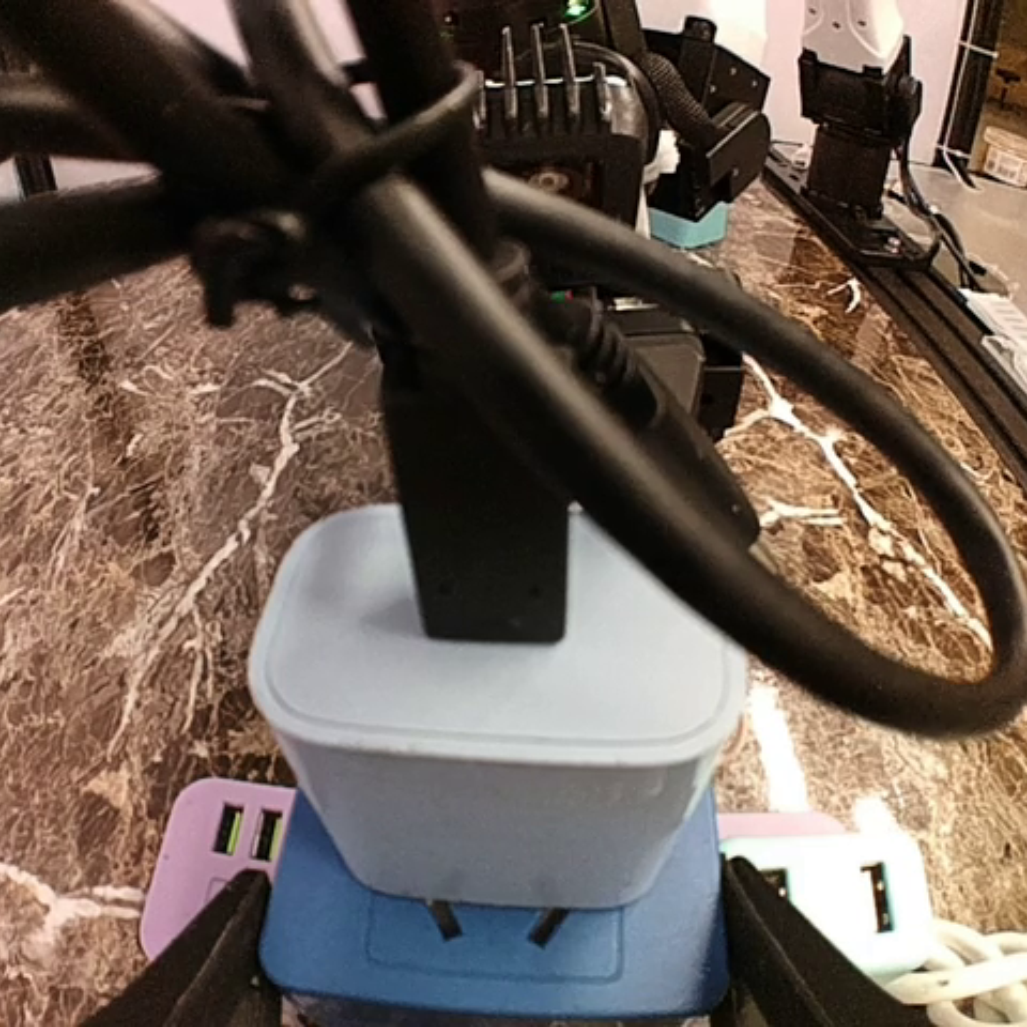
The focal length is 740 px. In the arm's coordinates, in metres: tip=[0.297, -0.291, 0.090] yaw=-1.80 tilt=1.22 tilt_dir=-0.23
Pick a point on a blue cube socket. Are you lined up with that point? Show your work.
Blue cube socket: at (360, 953)
Going straight down, the gripper lands at: (496, 905)
Offset right in the picture ≈ -0.016 m
Offset up in the picture ≈ -0.009 m
Picture right, in the arm's axes = (cos(yaw), sin(yaw)) = (cos(-1.80), sin(-1.80)) = (-0.227, -0.974)
Picture up, in the arm's axes = (-sin(yaw), cos(yaw)) = (0.974, -0.227)
Move = offset right × picture right + offset up × picture up = -0.016 × (-0.227, -0.974) + (-0.009) × (0.974, -0.227) = (-0.005, 0.018) m
Target = tip + move = (0.297, -0.291) + (-0.005, 0.018) = (0.292, -0.273) m
Length of the move = √((-0.005)² + 0.018²) = 0.019 m
Lined up (within 0.02 m)? 0.019 < 0.02, so yes
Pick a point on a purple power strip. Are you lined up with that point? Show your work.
Purple power strip: at (227, 824)
Going straight down, the gripper lands at: (496, 905)
Offset right in the picture ≈ -0.060 m
Offset up in the picture ≈ 0.031 m
Picture right, in the arm's axes = (cos(yaw), sin(yaw)) = (cos(-1.80), sin(-1.80)) = (-0.227, -0.974)
Picture up, in the arm's axes = (-sin(yaw), cos(yaw)) = (0.974, -0.227)
Move = offset right × picture right + offset up × picture up = -0.060 × (-0.227, -0.974) + 0.031 × (0.974, -0.227) = (0.044, 0.051) m
Target = tip + move = (0.297, -0.291) + (0.044, 0.051) = (0.341, -0.240) m
Length of the move = √(0.044² + 0.051²) = 0.067 m
Lined up (within 0.02 m)? 0.067 ≥ 0.02, so no
